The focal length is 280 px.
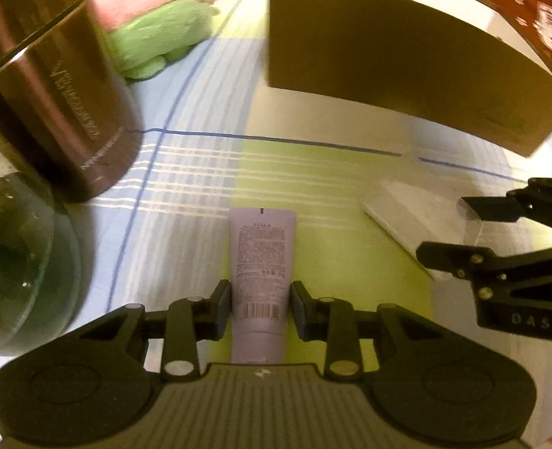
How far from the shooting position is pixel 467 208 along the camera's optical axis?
179 mm

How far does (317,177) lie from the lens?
210mm

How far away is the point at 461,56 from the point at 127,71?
0.317 m

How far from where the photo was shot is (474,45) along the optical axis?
0.153 m

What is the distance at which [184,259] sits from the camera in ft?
0.582

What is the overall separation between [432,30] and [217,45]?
0.240 m

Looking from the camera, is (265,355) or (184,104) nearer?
(265,355)

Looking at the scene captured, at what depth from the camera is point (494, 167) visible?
9.07 inches

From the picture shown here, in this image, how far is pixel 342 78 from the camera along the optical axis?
0.227 metres

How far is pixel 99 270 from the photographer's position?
0.169 meters

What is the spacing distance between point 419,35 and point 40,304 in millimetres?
313

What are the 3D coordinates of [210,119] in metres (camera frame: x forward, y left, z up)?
(0.230, 0.057, 0.092)

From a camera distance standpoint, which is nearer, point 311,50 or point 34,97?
point 34,97

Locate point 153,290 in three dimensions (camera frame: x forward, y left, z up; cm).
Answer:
(16.7, 7.9, -4.3)

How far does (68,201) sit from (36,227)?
99mm

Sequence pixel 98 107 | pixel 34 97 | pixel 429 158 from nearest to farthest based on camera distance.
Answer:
pixel 34 97 < pixel 98 107 < pixel 429 158

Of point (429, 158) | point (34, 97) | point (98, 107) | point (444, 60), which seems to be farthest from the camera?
point (429, 158)

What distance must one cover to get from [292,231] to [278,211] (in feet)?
0.049

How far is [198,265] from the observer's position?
176 millimetres

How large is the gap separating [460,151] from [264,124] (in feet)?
0.651

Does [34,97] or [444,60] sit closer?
[34,97]

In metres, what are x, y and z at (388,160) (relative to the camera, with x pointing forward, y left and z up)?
(0.222, -0.096, 0.054)

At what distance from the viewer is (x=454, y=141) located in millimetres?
239
